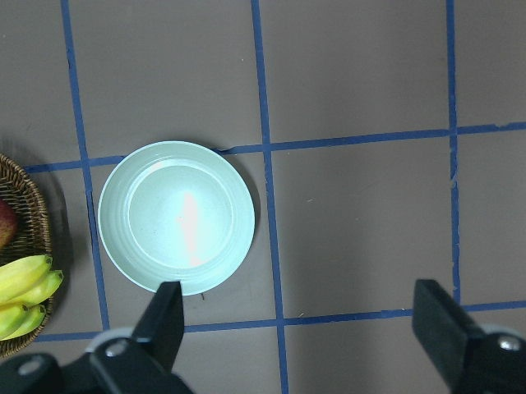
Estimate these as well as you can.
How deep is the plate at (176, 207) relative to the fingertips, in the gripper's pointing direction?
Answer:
Approx. 0.335 metres
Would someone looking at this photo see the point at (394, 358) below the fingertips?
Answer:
Yes
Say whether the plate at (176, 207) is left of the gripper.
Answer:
Yes
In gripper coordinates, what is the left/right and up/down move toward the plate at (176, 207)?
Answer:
Left by 0.141 metres, down by 0.047 metres
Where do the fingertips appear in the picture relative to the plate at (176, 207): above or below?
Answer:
Below
